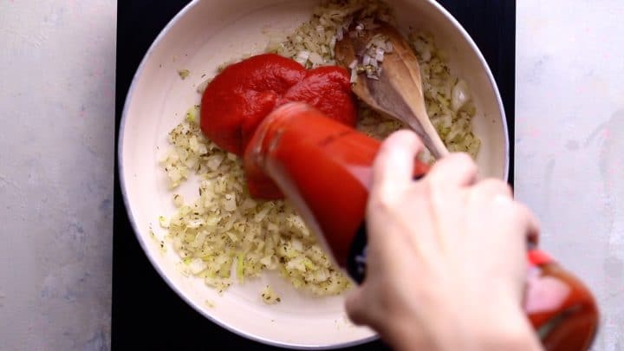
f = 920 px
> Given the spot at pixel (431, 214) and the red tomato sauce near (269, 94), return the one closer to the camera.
spot at pixel (431, 214)
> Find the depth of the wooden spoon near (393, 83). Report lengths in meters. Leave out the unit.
0.655
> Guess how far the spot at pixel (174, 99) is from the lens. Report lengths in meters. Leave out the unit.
0.691
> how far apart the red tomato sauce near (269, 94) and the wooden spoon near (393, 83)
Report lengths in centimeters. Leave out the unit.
8.9
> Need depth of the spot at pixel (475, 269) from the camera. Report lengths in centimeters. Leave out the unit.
43.4
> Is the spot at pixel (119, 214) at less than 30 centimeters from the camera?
no
